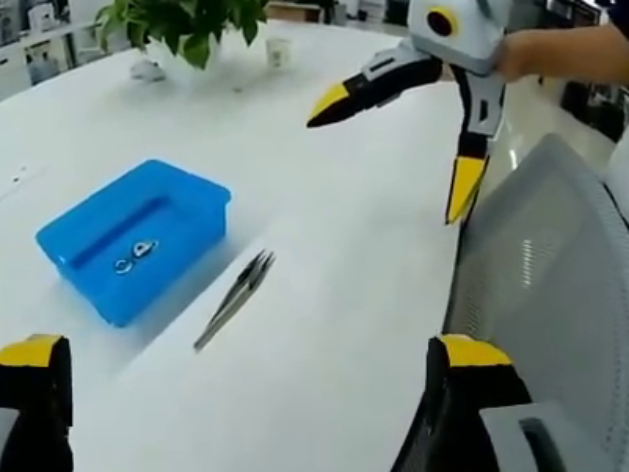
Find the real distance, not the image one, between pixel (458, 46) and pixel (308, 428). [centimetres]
30.1 centimetres
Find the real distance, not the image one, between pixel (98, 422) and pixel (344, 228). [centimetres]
30.7 centimetres
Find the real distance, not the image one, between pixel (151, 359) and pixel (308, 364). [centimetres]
12.4 centimetres
